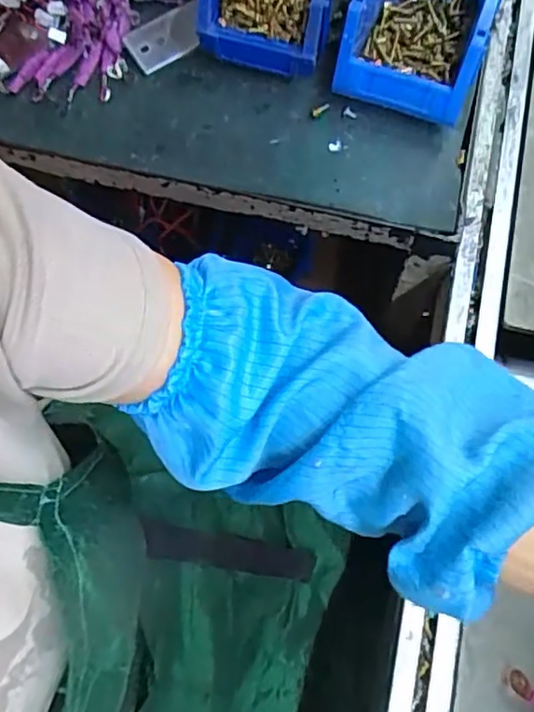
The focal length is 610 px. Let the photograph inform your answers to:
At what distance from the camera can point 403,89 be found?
47.2 centimetres

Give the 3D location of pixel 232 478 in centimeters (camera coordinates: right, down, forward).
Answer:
(-1.6, 5.9, 30.7)

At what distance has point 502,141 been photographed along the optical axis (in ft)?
1.698

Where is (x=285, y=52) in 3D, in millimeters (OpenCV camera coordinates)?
(15, -249, 484)

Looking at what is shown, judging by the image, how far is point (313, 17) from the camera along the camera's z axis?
1.539 ft

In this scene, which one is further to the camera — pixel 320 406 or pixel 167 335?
pixel 320 406

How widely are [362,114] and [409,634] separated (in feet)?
1.314

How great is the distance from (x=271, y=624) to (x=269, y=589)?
0.127 feet

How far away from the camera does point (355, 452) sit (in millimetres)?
286

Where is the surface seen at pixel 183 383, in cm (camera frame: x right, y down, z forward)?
(-3.8, 1.2, 28.6)

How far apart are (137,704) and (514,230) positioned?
1.442 feet

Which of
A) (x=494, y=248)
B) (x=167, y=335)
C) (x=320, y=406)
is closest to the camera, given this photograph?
(x=167, y=335)

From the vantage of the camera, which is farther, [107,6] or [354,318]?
[107,6]

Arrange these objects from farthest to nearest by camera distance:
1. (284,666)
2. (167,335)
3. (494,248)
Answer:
(284,666) > (494,248) > (167,335)

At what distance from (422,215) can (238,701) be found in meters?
0.438

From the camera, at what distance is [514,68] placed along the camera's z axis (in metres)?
0.539

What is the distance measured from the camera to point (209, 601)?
0.497 meters

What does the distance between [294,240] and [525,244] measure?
7.74 inches

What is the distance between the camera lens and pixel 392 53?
49.5 centimetres

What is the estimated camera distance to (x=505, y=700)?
1.362 ft

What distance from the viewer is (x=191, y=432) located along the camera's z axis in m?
0.296

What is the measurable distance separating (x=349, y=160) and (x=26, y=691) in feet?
1.359

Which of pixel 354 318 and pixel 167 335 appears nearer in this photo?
pixel 167 335
